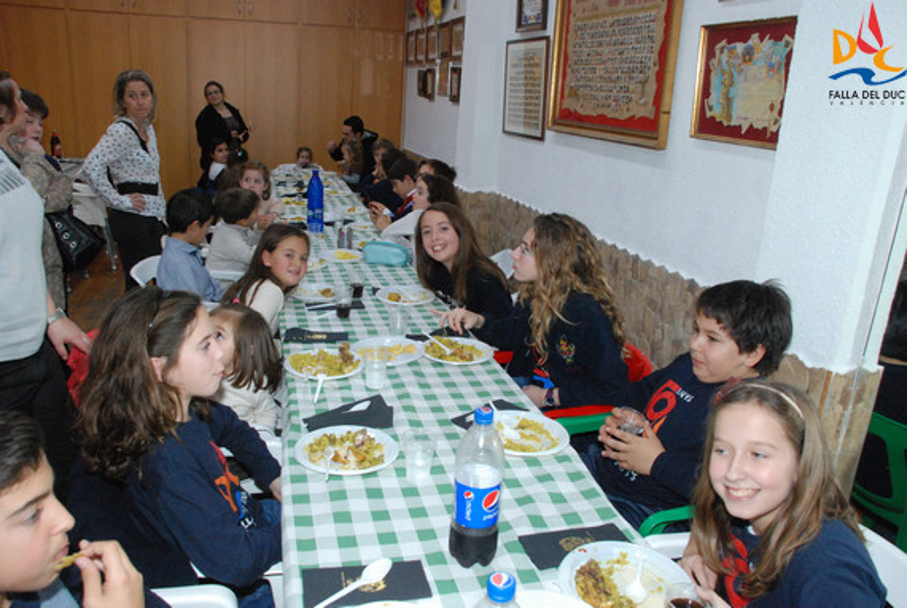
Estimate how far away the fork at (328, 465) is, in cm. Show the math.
Edges: (332, 447), (325, 480)
Physical span across the view ~ 9.1 cm
Span in the image = sqrt((332 - 325)**2 + (480 - 447)**2) = 34 px
Focal length ~ 650 px
Distance from the camera = focal length * physical span / span in the image = 650 * 9.1 / 34 = 174.0 cm
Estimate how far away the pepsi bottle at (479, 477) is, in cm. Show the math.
Edges: (483, 405), (470, 568)
Physical span across the view ~ 34.2 cm
Span in the image = sqrt((483 - 470)**2 + (568 - 405)**2) = 164 px
Distance from the camera = focal length * physical span / span in the image = 650 * 34.2 / 164 = 135.5 cm
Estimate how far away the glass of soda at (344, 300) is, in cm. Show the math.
Edges: (346, 286), (342, 318)
Physical span across the view ~ 15.3 cm
Span in the image = sqrt((346 - 342)**2 + (318 - 286)**2) = 32 px
Distance from the camera = focal length * physical span / span in the image = 650 * 15.3 / 32 = 310.8 cm
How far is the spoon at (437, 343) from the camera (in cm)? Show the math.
Edges: (424, 333), (450, 354)
Physical span across the view ~ 13.8 cm
Span in the image = sqrt((450 - 424)**2 + (354 - 333)**2) = 33 px
Distance from the camera = focal length * physical span / span in the image = 650 * 13.8 / 33 = 271.8 cm
